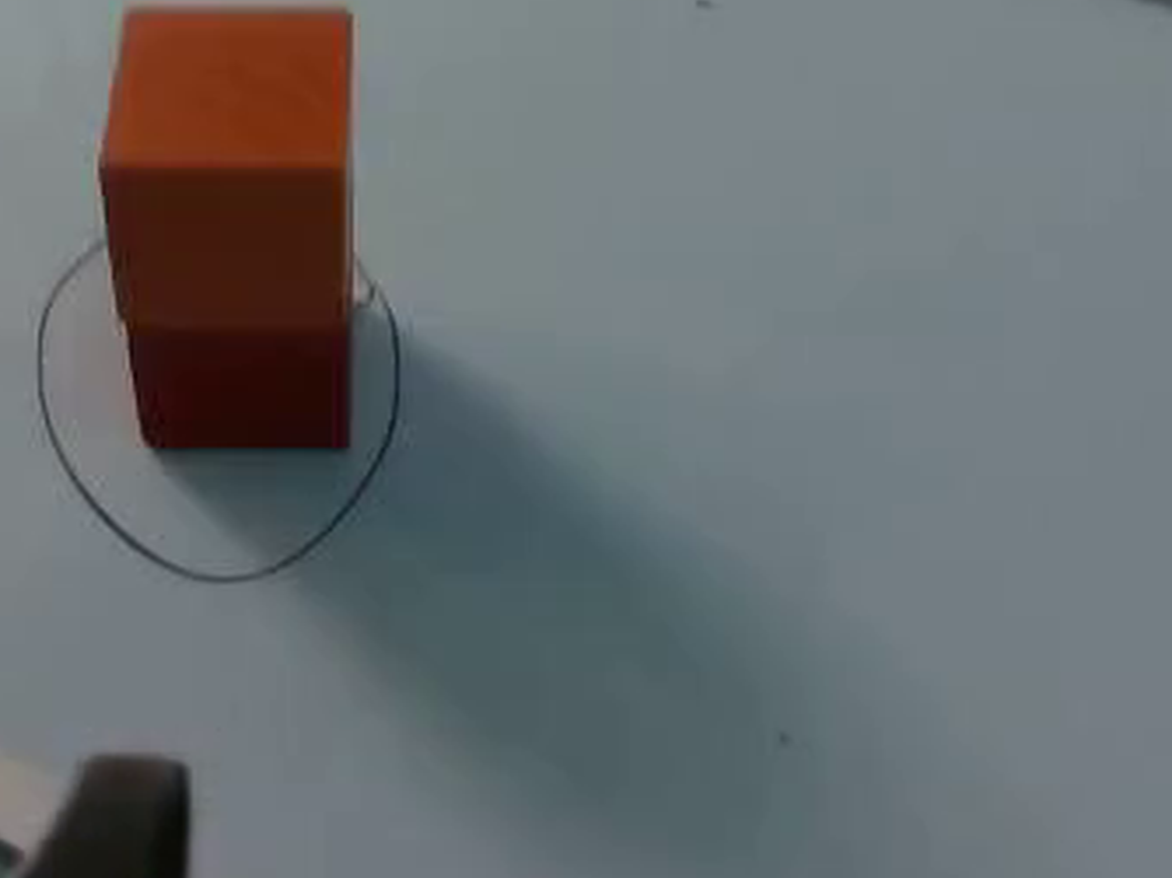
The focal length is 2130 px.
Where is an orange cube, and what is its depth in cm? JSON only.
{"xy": [225, 183], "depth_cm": 41.7}
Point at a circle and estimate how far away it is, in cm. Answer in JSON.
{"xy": [218, 515], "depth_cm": 48.0}
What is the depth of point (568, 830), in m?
0.426
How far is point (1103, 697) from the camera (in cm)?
44.4
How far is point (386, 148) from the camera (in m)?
0.561
